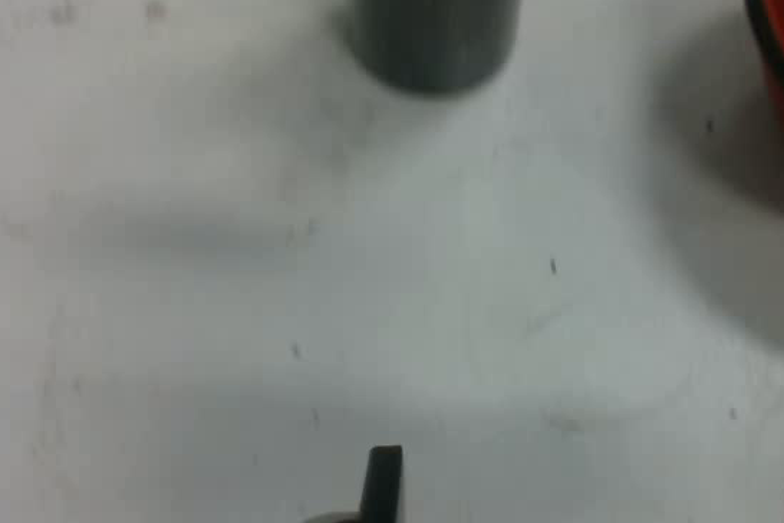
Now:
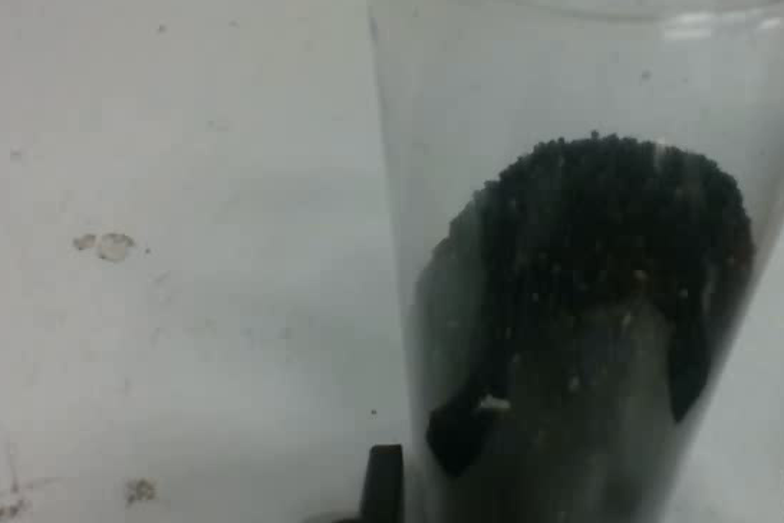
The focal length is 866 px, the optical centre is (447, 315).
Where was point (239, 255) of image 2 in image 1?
out of view
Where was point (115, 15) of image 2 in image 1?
out of view
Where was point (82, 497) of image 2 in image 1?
[112, 26]
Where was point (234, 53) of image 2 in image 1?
out of view
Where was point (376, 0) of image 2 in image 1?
out of view
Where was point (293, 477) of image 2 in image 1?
[260, 24]
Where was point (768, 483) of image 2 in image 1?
[590, 46]
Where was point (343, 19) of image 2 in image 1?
out of view
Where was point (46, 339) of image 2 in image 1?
out of view
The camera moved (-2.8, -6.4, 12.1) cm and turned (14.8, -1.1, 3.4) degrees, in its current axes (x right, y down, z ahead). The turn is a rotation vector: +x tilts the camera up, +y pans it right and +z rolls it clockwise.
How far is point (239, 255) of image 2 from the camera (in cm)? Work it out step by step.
In image 1: out of view, so can't triangulate
Estimated depth ≈ 29.5 cm
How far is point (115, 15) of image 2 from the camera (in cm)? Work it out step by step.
In image 1: out of view, so can't triangulate
Estimated depth ≈ 38.9 cm
